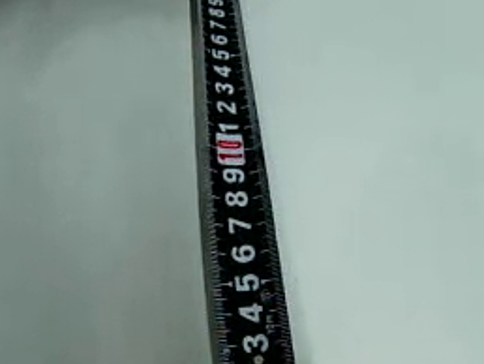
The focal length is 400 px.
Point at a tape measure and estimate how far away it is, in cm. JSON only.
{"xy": [246, 291], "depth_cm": 12.0}
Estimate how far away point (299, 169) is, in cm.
15.3
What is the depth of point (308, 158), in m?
0.154
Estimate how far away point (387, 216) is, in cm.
14.7
